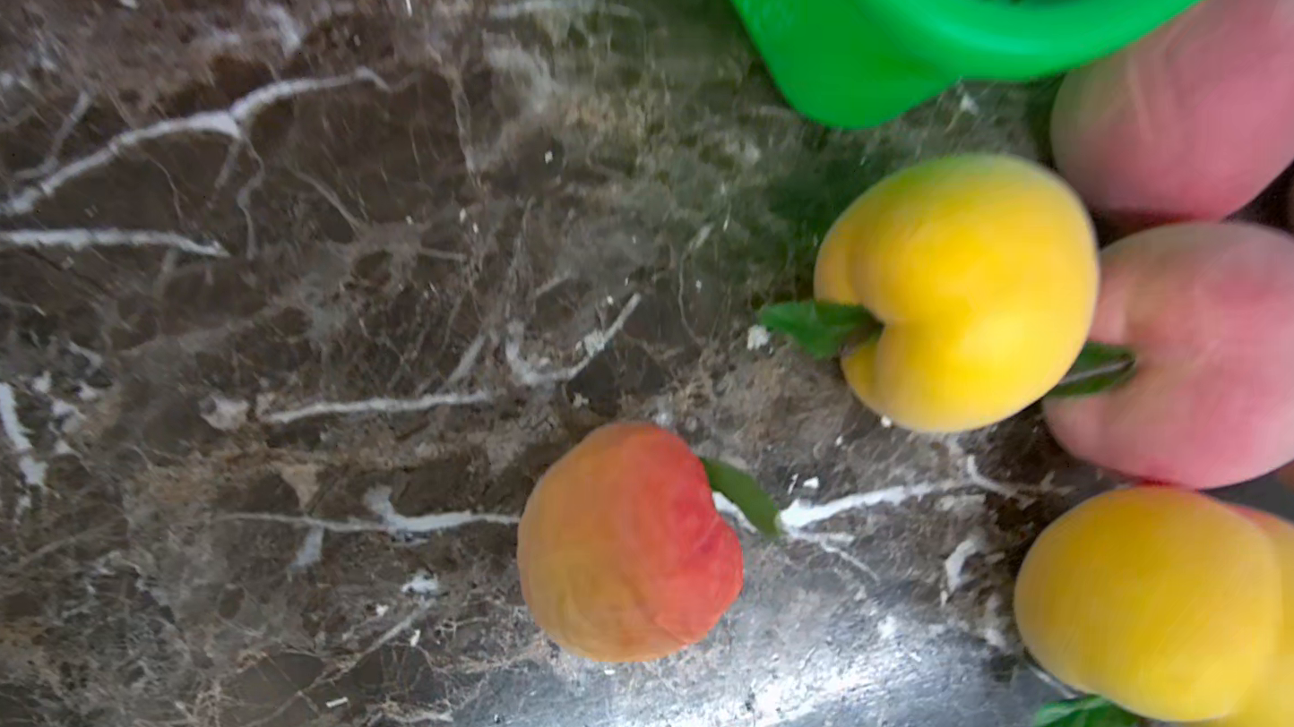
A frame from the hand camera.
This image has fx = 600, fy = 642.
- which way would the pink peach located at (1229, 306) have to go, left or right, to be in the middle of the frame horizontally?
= left
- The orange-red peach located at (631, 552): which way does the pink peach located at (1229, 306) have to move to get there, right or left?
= left
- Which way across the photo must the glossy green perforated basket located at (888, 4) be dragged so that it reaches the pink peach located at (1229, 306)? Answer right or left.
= right
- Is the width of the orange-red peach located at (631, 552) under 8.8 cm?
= Yes.
